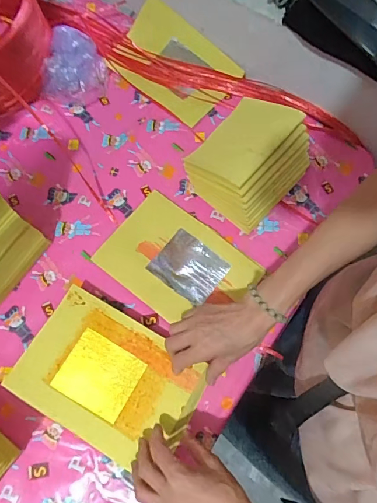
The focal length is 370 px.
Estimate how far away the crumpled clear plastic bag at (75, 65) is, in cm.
68.6
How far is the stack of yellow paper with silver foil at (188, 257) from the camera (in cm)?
59.5
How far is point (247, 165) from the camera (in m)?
0.545
